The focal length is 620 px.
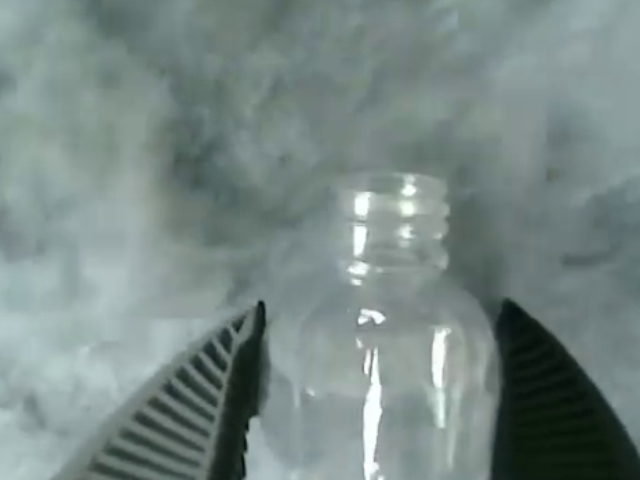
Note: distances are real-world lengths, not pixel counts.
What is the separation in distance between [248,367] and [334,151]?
43 mm

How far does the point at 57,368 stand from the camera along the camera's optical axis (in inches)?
5.47

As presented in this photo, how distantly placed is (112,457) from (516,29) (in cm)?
9.3

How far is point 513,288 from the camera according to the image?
0.12m

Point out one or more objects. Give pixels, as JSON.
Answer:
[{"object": "clear uncapped bottle", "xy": [382, 406]}]

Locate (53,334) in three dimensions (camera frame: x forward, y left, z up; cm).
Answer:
(13.6, 5.7, -2.0)

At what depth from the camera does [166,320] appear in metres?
0.13

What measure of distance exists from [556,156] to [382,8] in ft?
0.14

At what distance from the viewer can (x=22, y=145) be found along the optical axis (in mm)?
121

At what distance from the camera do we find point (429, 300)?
0.12 meters

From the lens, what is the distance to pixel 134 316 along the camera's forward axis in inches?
5.20

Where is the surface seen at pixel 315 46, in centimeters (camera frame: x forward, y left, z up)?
(11.1, 0.1, 3.4)

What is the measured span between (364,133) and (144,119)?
41mm

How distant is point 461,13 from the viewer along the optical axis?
0.350 ft

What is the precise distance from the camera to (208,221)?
12.3 centimetres
